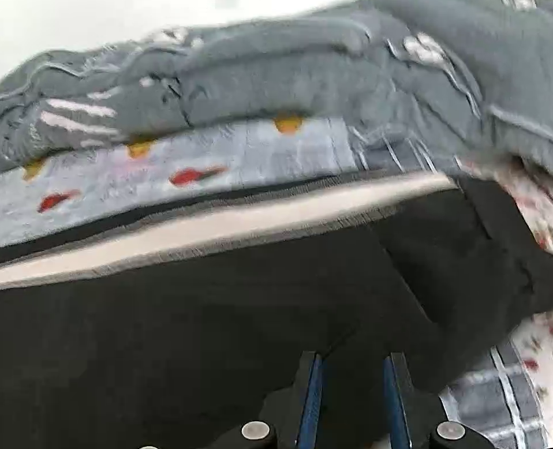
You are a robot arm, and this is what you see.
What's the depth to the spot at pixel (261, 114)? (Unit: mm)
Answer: 531 mm
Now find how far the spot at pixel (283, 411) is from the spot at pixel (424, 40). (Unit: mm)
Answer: 581 mm
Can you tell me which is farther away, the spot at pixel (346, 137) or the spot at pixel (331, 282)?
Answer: The spot at pixel (346, 137)
